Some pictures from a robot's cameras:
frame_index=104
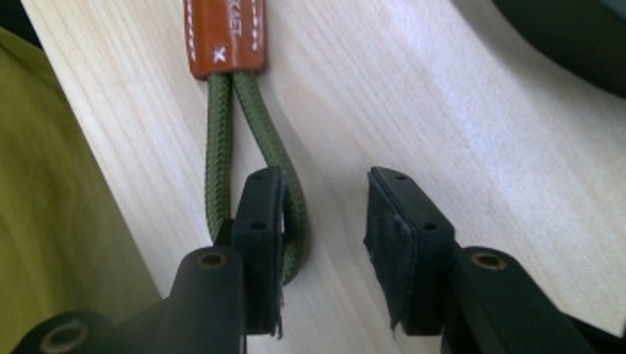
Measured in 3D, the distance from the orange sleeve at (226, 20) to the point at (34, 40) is seventeen centimetres.
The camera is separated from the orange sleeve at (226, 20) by eleven centimetres.
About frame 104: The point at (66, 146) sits eighteen centimetres from the camera.
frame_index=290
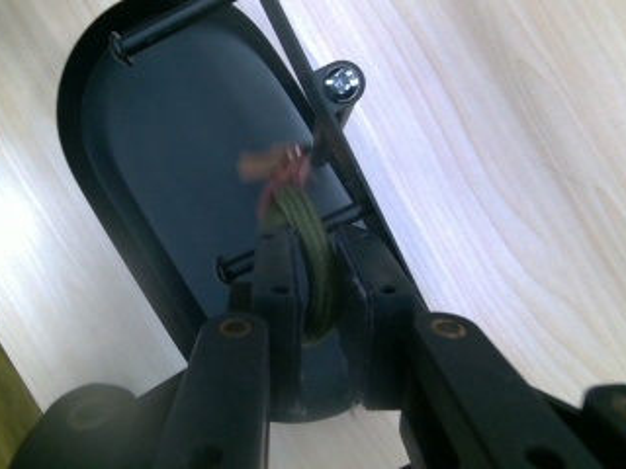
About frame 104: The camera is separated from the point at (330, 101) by twelve centimetres.
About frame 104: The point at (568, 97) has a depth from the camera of eleven centimetres.
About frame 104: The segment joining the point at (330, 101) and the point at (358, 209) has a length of three centimetres.
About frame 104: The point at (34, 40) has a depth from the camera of twenty-one centimetres.
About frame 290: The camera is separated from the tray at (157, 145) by twenty-nine centimetres.
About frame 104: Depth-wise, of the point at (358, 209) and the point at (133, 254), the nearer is the point at (358, 209).
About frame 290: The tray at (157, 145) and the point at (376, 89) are sixteen centimetres apart.
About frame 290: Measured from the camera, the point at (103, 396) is six centimetres away.
